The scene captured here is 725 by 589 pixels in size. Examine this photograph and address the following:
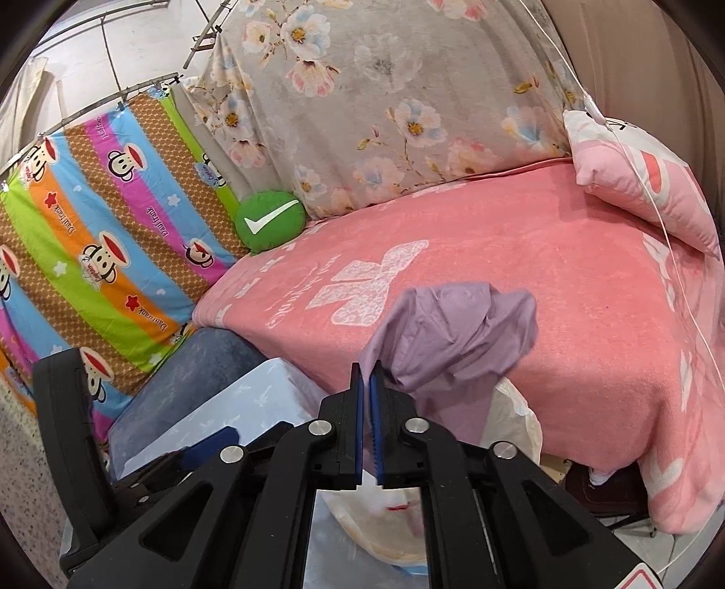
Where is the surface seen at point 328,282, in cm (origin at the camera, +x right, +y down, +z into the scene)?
(-8.7, -5.4, 67.9)

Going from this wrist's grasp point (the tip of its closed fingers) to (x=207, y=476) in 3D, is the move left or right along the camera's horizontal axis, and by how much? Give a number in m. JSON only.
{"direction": "left", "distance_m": 0.042}

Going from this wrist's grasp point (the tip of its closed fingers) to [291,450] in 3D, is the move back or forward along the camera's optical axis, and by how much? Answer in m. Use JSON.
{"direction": "back", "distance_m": 0.061}

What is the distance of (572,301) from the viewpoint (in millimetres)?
296

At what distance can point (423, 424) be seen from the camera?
7.9 centimetres

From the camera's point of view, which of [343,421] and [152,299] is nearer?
[343,421]

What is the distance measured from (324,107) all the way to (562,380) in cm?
103.8

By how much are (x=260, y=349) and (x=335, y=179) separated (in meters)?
0.733

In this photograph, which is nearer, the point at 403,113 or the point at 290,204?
the point at 403,113

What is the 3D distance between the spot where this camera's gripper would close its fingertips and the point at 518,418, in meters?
0.236

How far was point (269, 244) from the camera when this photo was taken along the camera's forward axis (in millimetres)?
1268

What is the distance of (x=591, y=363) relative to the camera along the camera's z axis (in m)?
0.232

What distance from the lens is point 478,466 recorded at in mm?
67

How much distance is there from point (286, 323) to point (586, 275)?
58.3 cm

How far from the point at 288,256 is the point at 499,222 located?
758 mm

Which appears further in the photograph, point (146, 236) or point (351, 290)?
point (146, 236)

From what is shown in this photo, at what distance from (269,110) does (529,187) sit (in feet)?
3.295

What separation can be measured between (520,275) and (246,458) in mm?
432

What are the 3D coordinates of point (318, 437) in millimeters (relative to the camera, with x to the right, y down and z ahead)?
(-13, 38, 73)

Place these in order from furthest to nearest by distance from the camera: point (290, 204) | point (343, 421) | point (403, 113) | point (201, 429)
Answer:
point (290, 204)
point (403, 113)
point (201, 429)
point (343, 421)

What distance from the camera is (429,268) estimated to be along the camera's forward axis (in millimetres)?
521

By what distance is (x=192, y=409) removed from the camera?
71.8 cm

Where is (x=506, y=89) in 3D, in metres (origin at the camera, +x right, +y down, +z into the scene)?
(0.390, -0.594, 0.526)

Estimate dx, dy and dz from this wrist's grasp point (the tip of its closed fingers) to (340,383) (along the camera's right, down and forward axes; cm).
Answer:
(-5.1, 12.6, 43.6)

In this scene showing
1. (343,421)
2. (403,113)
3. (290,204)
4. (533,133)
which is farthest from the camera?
(290,204)

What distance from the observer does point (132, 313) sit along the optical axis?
842mm

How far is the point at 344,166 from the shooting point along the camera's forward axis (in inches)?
39.39
